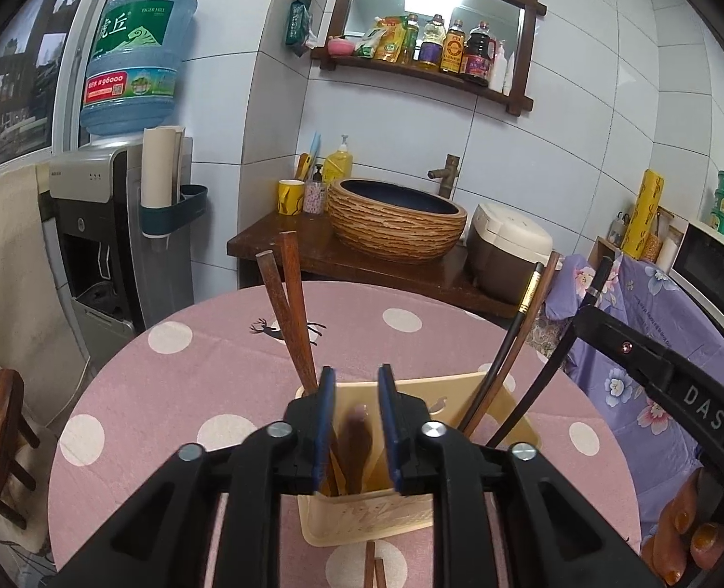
> Taking the blurred brown spoon handle seen at (356, 445) as the reference, how far behind it is the woven-look basin seen at (397, 223) in depth?
452 mm.
> Distance, the round bench seen at (202, 375) to point (140, 434)?
116 mm.
> how far away is point (372, 135) from the camera in this shot
922 mm.
> Say the depth of the round bench seen at (202, 375).
319 mm.
> Which of the cream utensil holder seen at (371, 520) and point (140, 434) is at the front, depth-wise?
The cream utensil holder seen at (371, 520).
